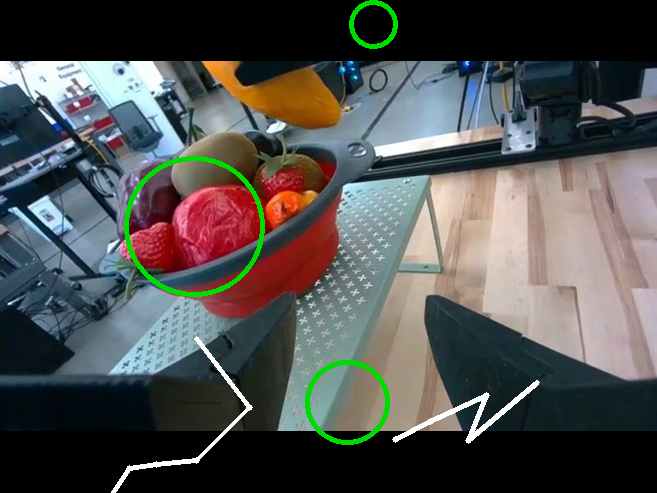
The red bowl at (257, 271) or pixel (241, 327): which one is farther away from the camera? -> The red bowl at (257, 271)
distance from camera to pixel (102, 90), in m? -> 4.237 meters
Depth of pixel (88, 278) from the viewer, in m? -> 2.894 meters
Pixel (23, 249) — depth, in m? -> 2.337 meters
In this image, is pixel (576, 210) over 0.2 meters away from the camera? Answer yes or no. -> Yes
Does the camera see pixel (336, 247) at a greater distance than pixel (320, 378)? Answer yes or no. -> Yes
